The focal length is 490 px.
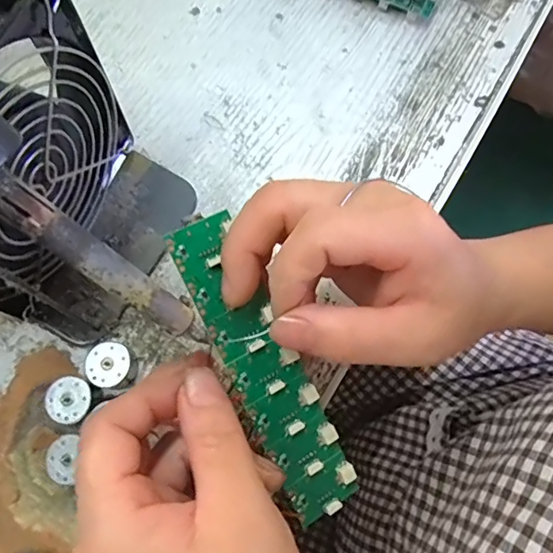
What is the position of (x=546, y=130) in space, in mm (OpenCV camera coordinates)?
(592, -321, 1083)

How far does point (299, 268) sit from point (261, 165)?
13.4cm

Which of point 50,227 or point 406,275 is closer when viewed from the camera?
point 50,227

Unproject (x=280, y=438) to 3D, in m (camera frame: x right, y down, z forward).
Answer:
(0.002, 0.069, 0.209)

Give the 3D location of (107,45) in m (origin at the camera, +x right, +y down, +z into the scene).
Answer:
(-0.107, -0.146, 0.313)

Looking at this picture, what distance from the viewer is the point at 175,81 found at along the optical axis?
309 millimetres

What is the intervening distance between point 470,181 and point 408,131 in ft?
3.399

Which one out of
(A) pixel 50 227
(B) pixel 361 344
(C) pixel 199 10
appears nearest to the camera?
(A) pixel 50 227

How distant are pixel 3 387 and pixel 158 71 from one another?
20.5 cm

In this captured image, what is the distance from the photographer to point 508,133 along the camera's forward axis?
3.643 ft

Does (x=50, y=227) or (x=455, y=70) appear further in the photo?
(x=455, y=70)

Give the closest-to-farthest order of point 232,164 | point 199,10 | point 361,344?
point 361,344 < point 232,164 < point 199,10

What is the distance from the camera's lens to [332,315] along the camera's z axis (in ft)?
0.610

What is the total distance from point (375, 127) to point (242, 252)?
0.160 m

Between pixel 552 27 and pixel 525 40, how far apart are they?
2.434 feet

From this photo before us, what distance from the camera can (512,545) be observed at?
0.670 ft

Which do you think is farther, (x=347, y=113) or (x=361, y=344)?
(x=347, y=113)

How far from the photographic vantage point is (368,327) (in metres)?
0.185

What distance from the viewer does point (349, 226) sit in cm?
17.6

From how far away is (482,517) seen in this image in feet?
0.753

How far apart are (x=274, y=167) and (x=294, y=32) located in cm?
10.0

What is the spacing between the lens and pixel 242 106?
30.7 centimetres

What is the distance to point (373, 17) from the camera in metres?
0.326
